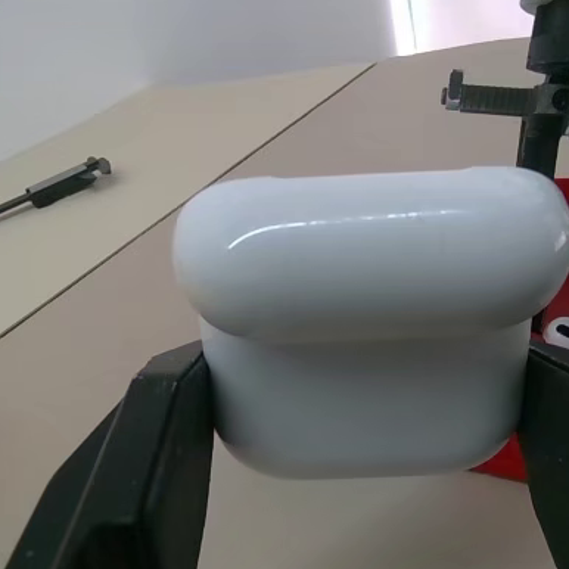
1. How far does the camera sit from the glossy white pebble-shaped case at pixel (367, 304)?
7.3 cm
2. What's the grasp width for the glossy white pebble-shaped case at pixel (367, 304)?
4.6 cm
